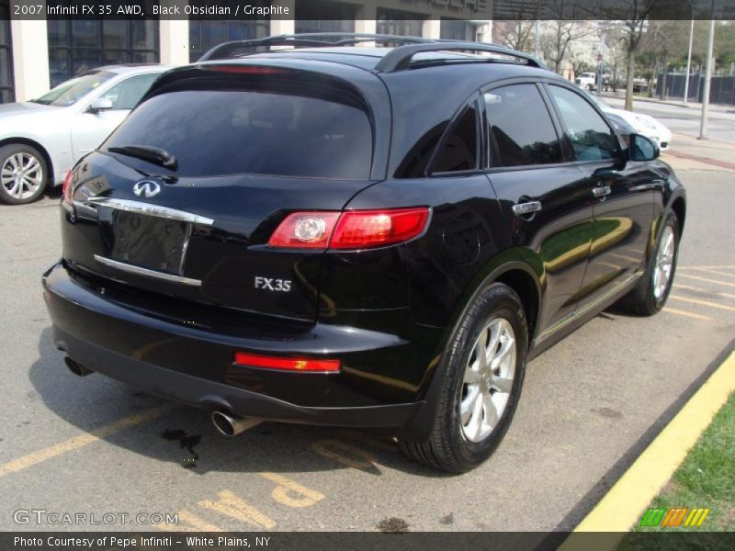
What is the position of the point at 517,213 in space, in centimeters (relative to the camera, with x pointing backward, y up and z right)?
(-373, 29, 70)

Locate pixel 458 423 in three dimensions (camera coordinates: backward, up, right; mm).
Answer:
(-3404, -634, 390)

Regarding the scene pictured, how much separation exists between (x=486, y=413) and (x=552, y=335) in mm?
872

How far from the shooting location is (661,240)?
6.03 meters

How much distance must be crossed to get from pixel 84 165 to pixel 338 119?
135 cm

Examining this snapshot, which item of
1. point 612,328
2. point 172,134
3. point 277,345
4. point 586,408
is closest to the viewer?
point 277,345

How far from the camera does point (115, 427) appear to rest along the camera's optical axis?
3980mm

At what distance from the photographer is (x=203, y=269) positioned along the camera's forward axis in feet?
10.3

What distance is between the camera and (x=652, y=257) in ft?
19.1

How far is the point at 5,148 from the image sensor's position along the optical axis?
9.80m

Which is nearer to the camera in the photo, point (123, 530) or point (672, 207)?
point (123, 530)

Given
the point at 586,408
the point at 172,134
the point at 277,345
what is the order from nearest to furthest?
the point at 277,345 < the point at 172,134 < the point at 586,408

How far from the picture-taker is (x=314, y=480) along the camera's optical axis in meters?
3.56

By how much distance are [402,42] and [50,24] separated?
649 inches

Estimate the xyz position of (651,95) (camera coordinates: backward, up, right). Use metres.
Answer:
(-73.44, 16.55, 26.20)

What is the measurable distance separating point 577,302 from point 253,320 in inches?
88.7

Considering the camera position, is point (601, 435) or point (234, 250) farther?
point (601, 435)

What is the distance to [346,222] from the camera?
301 cm

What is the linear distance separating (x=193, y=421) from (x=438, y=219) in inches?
69.0

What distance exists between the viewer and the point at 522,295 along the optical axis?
4.00 m

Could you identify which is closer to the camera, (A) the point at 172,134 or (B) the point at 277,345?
(B) the point at 277,345

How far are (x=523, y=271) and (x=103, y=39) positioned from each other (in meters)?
18.5

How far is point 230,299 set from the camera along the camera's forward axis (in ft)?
10.2
